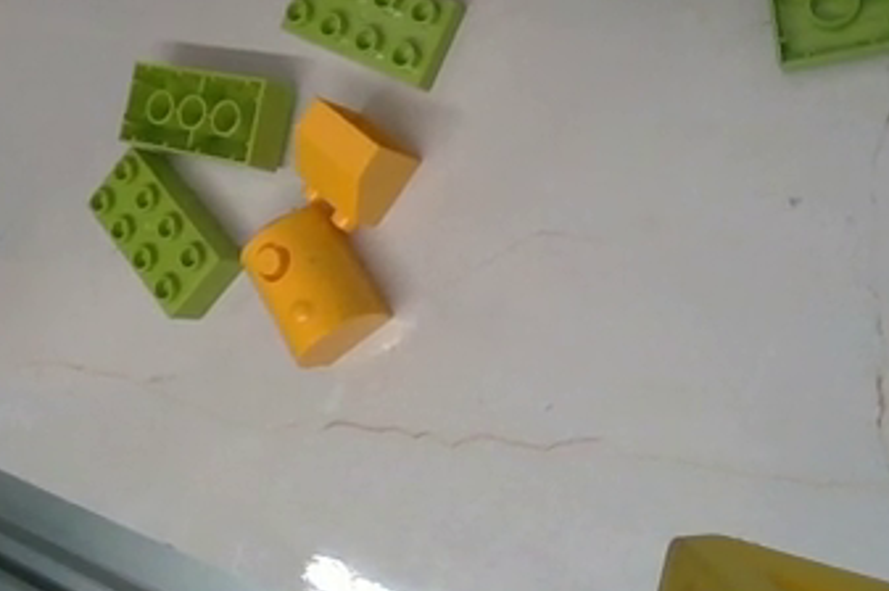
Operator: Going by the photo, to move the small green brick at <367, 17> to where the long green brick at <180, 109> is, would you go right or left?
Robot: left
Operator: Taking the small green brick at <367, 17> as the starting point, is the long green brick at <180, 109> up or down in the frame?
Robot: down
